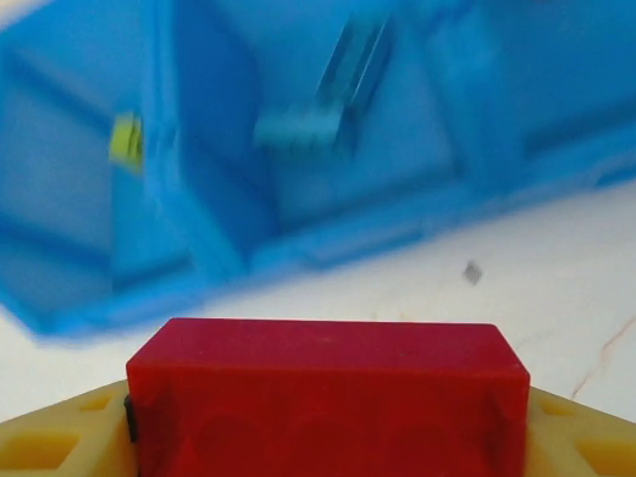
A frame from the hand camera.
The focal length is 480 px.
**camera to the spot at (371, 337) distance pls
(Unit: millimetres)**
81 millimetres

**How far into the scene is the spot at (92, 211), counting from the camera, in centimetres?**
38.2 centimetres

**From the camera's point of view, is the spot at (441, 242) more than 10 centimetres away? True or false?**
True

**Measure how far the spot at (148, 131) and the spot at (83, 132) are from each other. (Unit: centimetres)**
18.4 centimetres

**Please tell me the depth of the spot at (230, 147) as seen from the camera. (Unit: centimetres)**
29.6 centimetres

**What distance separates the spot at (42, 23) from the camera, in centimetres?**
35.2 centimetres

